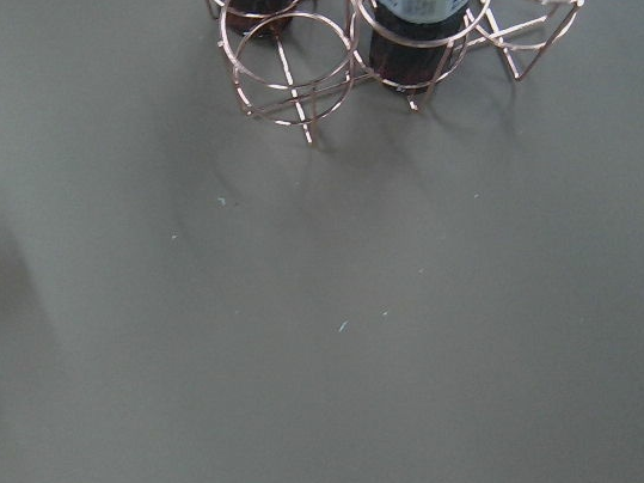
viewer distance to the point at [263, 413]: 40.6 cm
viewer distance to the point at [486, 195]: 43.7 cm
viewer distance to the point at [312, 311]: 41.9 cm
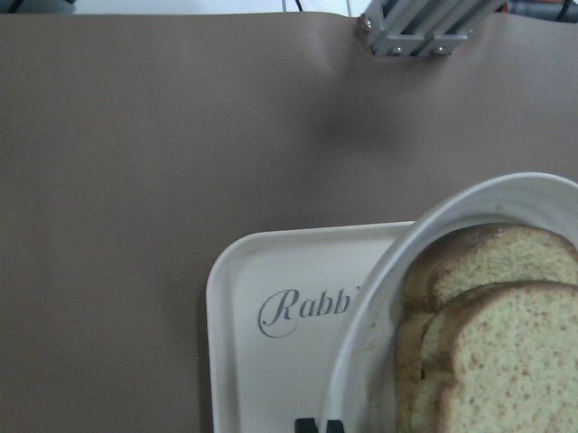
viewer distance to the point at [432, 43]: 28.9 cm
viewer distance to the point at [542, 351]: 15.2 cm
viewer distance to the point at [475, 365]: 14.5 cm
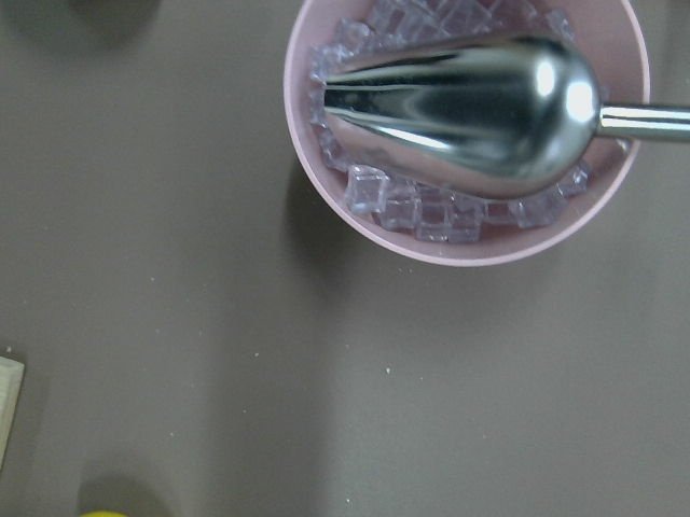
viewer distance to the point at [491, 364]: 34.7 cm
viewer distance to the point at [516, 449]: 34.9 cm
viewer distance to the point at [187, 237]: 35.5 cm
